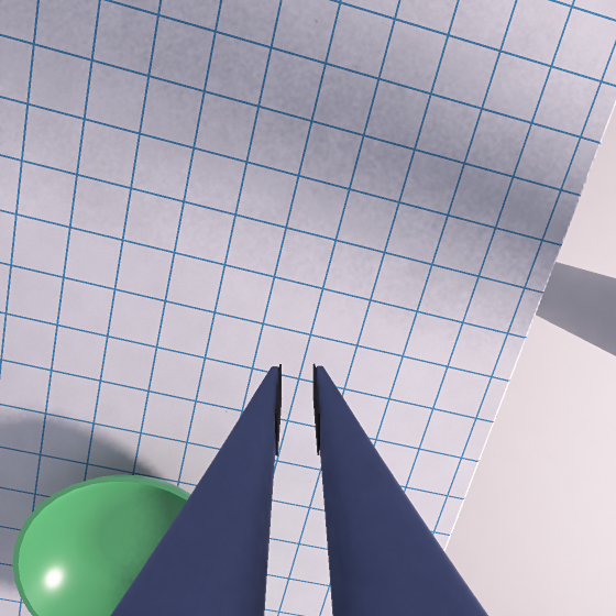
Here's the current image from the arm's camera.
Out of the spot at pixel <433, 105> and the bowl at pixel <91, 543>, closest to the camera is the spot at pixel <433, 105>.
The spot at pixel <4, 342> lies at roughly 25 cm from the camera.
Between the spot at pixel <528, 424> and the spot at pixel <138, 219>, the one that lies farther from the camera is the spot at pixel <528, 424>.
Judging by eye, the spot at pixel <124, 62> is 22 cm from the camera.
The camera's distance to the spot at pixel <234, 94> comes out to 22 cm.
The spot at pixel <4, 342> lies at a distance from the bowl at pixel <91, 543> of about 13 cm.
